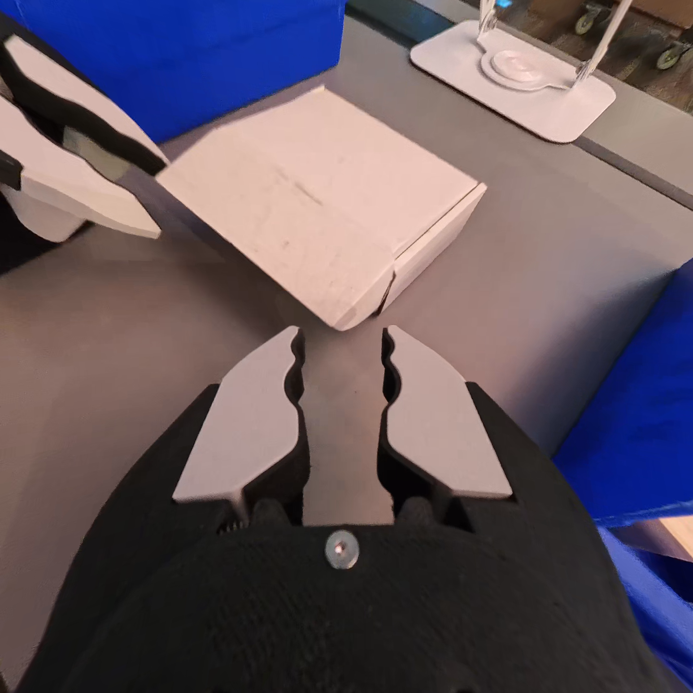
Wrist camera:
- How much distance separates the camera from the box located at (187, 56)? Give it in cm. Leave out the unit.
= 23.2
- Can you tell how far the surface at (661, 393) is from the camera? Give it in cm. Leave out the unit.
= 14.1
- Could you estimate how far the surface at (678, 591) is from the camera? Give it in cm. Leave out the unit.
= 15.9
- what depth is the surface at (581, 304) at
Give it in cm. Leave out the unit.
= 23.4
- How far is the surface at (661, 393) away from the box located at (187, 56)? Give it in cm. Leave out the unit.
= 38.8
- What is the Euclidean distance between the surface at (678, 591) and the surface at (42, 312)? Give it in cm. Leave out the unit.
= 42.0
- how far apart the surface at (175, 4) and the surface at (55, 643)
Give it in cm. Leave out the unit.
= 33.7
